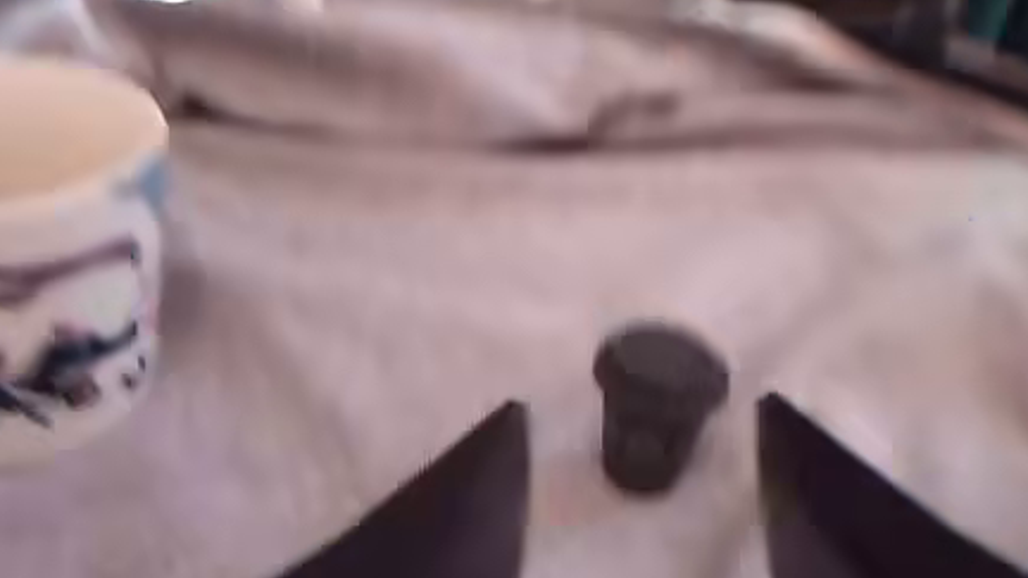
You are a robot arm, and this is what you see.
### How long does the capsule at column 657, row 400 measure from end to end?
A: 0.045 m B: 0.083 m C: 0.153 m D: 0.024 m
A

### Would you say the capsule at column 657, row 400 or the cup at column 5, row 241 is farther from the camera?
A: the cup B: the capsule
B

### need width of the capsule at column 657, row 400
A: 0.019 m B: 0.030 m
B

